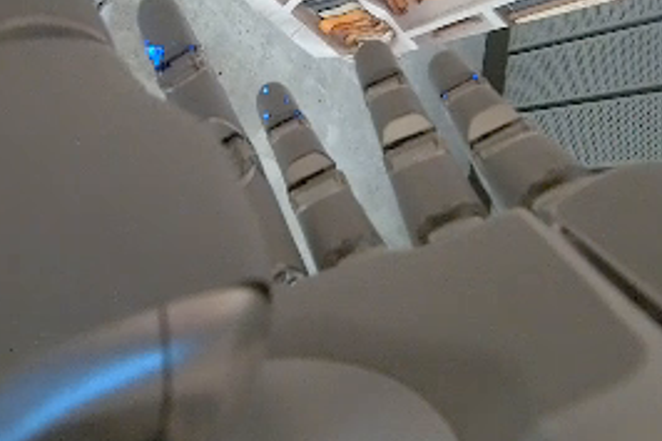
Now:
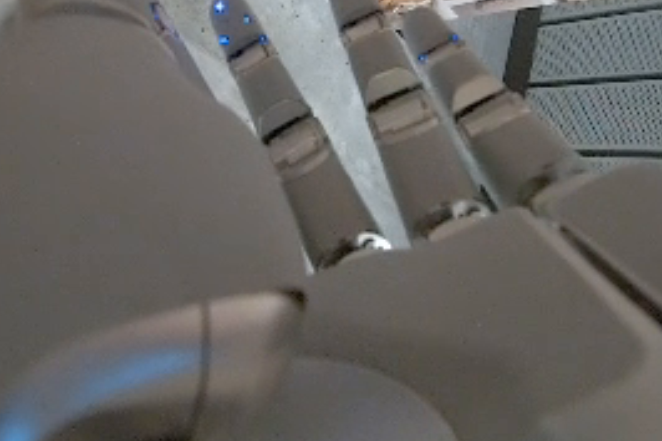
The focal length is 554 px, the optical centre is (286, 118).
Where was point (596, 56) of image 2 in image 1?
[562, 79]
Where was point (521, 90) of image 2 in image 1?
hidden
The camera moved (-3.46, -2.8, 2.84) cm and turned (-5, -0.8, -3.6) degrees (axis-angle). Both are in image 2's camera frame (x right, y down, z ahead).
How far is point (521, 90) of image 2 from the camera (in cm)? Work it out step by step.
In image 1: hidden, so can't triangulate
Estimated depth ≈ 159.4 cm
